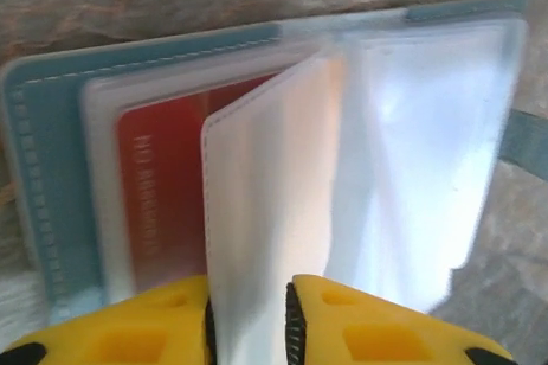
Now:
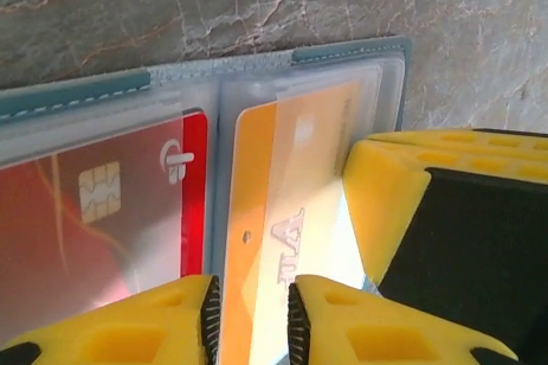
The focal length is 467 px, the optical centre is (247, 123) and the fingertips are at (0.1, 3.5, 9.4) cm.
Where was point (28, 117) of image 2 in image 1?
[184, 60]
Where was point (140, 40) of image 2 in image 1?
out of view
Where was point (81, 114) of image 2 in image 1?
[224, 59]
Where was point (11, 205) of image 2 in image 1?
[173, 132]
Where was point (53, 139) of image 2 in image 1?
[204, 78]
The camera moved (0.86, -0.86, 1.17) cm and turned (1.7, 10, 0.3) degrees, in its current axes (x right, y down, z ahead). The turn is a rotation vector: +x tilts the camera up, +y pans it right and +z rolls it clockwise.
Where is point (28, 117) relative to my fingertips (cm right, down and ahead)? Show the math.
Match in image 1: (184, 60)
Lens distortion: small
Without the rotation = (184, 60) rotated by (-1.7, -10, -0.3) degrees = (98, 72)
Parallax in x = 98 - 28 = 70 px
Pixels from centre = 98 - 247 = -149 px
Depth = (focal length × move right - pixels from centre × move ahead) / parallax = (467 × 0.86 - (-149) × 1.17) / 70 = (401.62 - (-174.33)) / 70 = 575.95 / 70 = 8.2 cm
Right of the camera = (x - centre x) × depth / focal length = (28 - 247) × 8.2 / 467 = -3.8 cm
Down from the camera = (y - centre y) × depth / focal length = (117 - 123) × 8.2 / 467 = -0.1 cm
Offset = (right, down, depth) - fingertips = (-3.8, -0.1, 8.2) - (0.1, 3.5, 9.4) = (-3.9, -3.6, -1.2) cm
Between the fingers? no
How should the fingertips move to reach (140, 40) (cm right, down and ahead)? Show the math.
Match in image 1: out of view, so can't triangulate
Estimated depth ≈ 9.4 cm
Right of the camera = (x - centre x) × depth / focal length = (140 - 247) × 9.4 / 467 = -2.2 cm
Down from the camera = (y - centre y) × depth / focal length = (40 - 123) × 9.4 / 467 = -1.7 cm
Offset = (right, down, depth) - fingertips = (-2.2, -1.7, 9.4) - (0.1, 3.5, 9.4) = (-2.3, -5.2, 0.0) cm
Between the fingers? no
